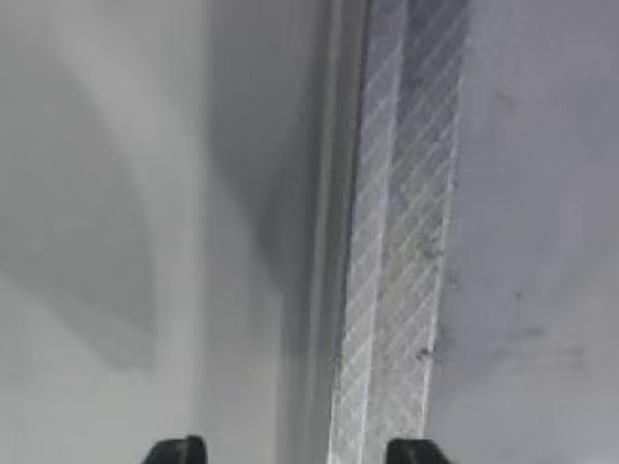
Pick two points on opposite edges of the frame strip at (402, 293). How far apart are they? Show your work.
Actual size ≈ 1.3 cm
Endpoints: (347, 289), (438, 297)
Size in pixels = √((438 − 347)² + (297 − 289)²) = 91 px
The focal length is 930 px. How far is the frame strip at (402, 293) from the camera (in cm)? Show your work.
Depth = focal length × actual size / size in pixels = 930 × 1.3 / 91 = 13.3 cm
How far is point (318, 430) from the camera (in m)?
0.140
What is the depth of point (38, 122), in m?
0.118
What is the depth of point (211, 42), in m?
0.120
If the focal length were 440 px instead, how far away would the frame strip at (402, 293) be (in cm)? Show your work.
Depth = focal length × actual size / size in pixels = 440 × 1.3 / 91 = 6.3 cm
